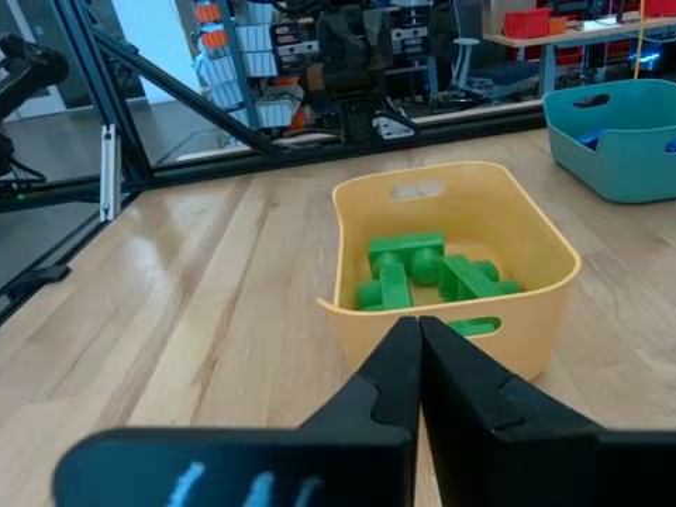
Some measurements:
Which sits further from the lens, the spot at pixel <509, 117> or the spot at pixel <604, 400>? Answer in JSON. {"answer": "spot at pixel <509, 117>"}
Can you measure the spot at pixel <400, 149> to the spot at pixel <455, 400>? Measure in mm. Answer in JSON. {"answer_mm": 649}
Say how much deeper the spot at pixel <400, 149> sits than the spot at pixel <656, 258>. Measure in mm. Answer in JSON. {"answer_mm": 353}
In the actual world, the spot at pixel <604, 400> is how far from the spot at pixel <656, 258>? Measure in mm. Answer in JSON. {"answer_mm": 165}
